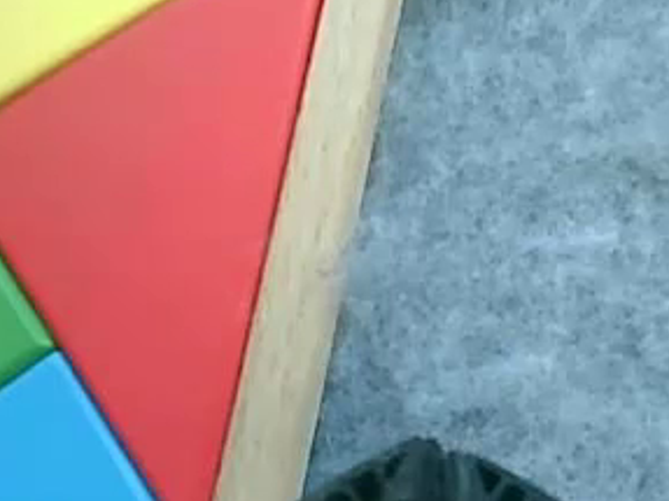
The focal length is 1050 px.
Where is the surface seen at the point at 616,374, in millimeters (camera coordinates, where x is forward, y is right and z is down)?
(140, 38, 17)

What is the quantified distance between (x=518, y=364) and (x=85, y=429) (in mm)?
57

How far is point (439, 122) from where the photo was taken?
155 millimetres

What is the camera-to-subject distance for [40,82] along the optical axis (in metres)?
0.158

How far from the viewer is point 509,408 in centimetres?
14.2

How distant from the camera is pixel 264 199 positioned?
0.148m

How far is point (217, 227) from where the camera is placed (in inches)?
5.82

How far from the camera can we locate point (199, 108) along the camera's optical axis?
0.153 m

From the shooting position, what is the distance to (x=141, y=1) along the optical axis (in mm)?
158

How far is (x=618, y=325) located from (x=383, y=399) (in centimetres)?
3.4

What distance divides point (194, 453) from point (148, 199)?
0.117 ft

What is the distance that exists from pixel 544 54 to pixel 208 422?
2.81 inches

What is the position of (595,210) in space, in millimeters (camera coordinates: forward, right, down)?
(147, 37, -6)

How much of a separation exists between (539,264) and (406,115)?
0.030 m

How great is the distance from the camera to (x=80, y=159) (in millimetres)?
154

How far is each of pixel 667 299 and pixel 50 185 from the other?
8.7 cm

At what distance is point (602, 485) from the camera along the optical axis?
13.7cm

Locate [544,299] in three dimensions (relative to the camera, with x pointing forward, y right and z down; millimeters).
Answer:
(145, 29, 7)
